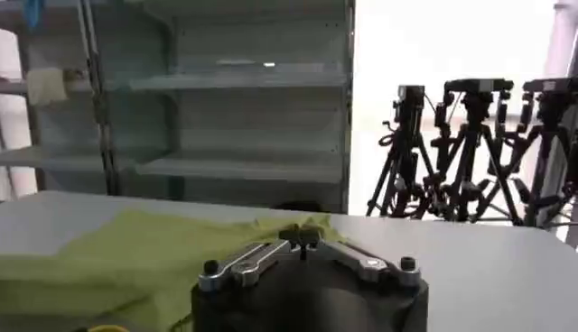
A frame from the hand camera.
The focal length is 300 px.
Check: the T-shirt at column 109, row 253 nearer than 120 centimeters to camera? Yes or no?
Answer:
yes
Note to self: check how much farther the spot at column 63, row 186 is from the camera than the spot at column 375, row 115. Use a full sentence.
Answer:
Along the optical axis, the spot at column 63, row 186 lies beyond the spot at column 375, row 115 by 28.6 centimeters.
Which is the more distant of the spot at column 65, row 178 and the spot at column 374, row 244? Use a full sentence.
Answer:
Between the spot at column 65, row 178 and the spot at column 374, row 244, the one lying at greater depth is the spot at column 65, row 178.
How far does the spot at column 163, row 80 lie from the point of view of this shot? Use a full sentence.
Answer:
In this image, the depth of the spot at column 163, row 80 is roughly 118.8 centimeters.
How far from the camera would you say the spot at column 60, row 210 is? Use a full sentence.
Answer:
From the look of it, the spot at column 60, row 210 is 66.0 centimeters from the camera.
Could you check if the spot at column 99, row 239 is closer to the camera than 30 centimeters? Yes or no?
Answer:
no
